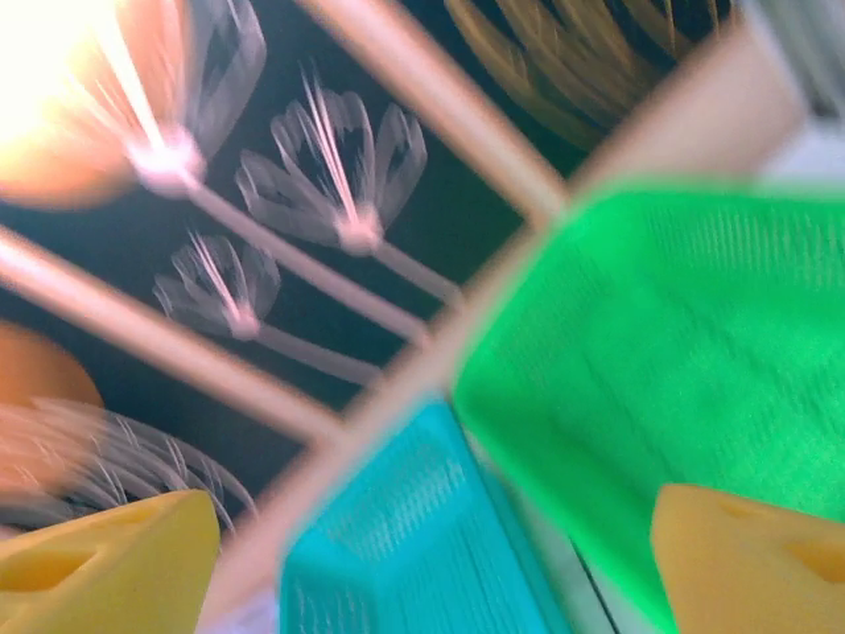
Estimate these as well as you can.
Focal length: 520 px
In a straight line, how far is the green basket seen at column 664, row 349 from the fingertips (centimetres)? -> Around 41.7 cm, I'd say.
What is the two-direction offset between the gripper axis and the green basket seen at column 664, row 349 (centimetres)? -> Go 20.8 cm to the right and 15.1 cm down.
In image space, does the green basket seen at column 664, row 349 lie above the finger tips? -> Yes.
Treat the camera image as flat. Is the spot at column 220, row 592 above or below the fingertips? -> In the camera image, the spot at column 220, row 592 is below the fingertips.
